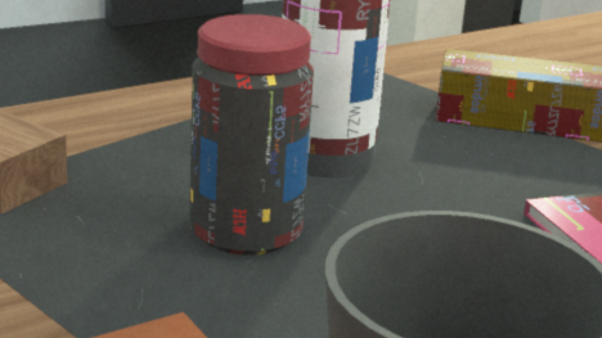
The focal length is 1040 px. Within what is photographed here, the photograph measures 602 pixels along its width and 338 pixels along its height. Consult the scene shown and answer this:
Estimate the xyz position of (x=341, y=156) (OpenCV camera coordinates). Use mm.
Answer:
(24, -8, 632)

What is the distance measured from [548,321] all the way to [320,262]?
0.661 feet

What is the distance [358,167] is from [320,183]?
2.8 centimetres

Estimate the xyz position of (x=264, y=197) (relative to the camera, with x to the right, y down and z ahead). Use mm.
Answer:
(-19, 14, 525)

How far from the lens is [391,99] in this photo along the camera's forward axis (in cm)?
76.4

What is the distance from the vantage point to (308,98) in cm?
52.2

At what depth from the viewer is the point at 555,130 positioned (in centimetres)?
71.6

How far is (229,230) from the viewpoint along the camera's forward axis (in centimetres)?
53.3

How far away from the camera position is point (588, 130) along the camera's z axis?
2.334 feet

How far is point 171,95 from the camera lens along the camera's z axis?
0.75 metres

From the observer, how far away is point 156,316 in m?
0.49

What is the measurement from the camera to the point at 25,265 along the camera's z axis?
0.52m

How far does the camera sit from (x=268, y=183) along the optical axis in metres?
0.52

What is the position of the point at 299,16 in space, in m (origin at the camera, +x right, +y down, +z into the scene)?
(-0.001, -0.089, 0.602)
